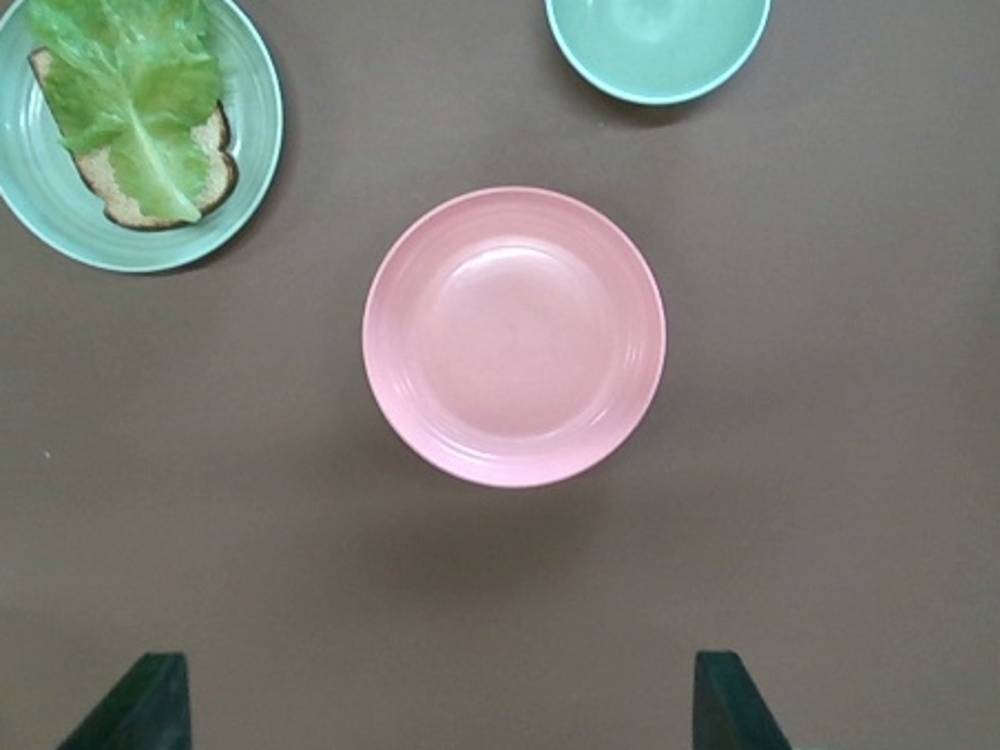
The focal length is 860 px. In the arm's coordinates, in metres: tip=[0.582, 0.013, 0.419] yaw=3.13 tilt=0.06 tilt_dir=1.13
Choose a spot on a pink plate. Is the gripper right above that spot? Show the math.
Pink plate: at (514, 317)
Going straight down, the gripper lands at: (498, 352)
Offset right in the picture ~ 0.011 m
Offset up in the picture ~ 0.023 m
Picture right, in the arm's axes = (cos(yaw), sin(yaw)) = (cos(3.13), sin(3.13)) = (-1.000, 0.012)
Picture up, in the arm's axes = (-sin(yaw), cos(yaw)) = (-0.012, -1.000)
Move = offset right * picture right + offset up * picture up = 0.011 * (-1.000, 0.012) + 0.023 * (-0.012, -1.000) = (-0.011, -0.023) m
Goal = tip + move = (0.582, 0.013) + (-0.011, -0.023) = (0.571, -0.010) m
Length of the move = sqrt((-0.011)**2 + (-0.023)**2) = 0.025 m
Lined up (within 0.02 m)? 0.025 >= 0.02, so no
